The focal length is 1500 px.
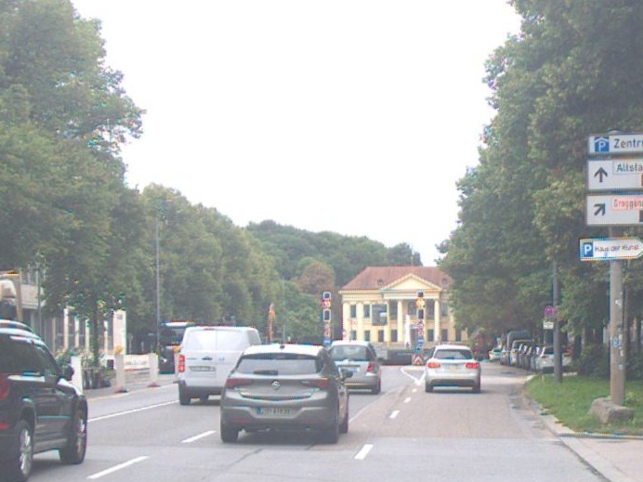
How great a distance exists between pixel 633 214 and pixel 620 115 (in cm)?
1023

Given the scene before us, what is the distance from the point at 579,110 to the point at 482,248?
16.0 meters

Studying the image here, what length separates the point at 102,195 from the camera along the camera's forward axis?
6034 cm

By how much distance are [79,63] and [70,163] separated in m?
4.13

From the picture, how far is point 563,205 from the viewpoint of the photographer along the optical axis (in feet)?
116

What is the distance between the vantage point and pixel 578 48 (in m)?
41.6

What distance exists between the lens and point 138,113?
67840 millimetres

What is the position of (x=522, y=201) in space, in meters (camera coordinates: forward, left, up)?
(42.82, -5.78, 1.09)

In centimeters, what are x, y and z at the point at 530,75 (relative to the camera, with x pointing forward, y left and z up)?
(4347, -606, 458)

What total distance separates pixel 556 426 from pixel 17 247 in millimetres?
28139

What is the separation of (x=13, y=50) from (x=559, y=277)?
28565 mm

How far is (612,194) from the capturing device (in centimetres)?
2550

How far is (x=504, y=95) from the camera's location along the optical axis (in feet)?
161

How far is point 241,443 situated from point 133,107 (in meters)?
44.3

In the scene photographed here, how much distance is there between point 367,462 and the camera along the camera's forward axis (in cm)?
1996

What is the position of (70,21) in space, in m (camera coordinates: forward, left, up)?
(58.19, 9.35, 7.82)

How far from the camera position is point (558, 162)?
135ft

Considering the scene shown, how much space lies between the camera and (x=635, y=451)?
21.1 metres
